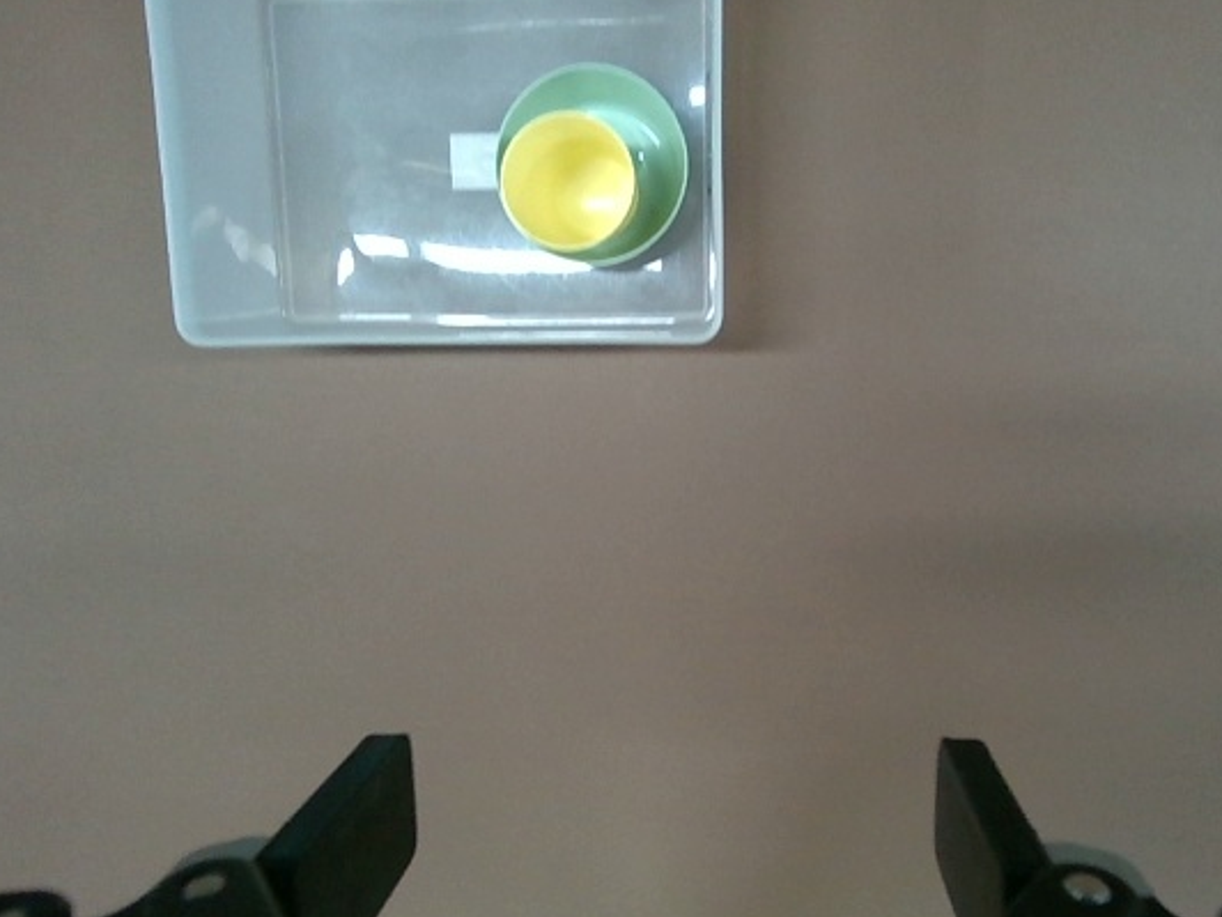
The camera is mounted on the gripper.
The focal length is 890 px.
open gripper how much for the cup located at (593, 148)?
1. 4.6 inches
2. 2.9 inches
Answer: 1
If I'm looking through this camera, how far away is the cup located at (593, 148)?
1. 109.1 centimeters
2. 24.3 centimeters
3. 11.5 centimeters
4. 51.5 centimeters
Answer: 4
